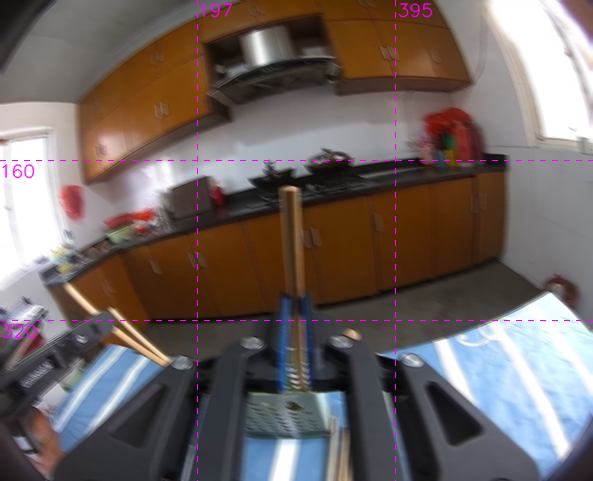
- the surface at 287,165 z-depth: 6 feet
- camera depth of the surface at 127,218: 6 feet
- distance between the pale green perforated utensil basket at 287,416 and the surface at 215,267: 4 feet
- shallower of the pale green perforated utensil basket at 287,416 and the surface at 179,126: the pale green perforated utensil basket at 287,416
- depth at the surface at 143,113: 4 feet
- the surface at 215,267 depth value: 5 feet
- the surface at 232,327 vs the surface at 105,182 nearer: the surface at 232,327
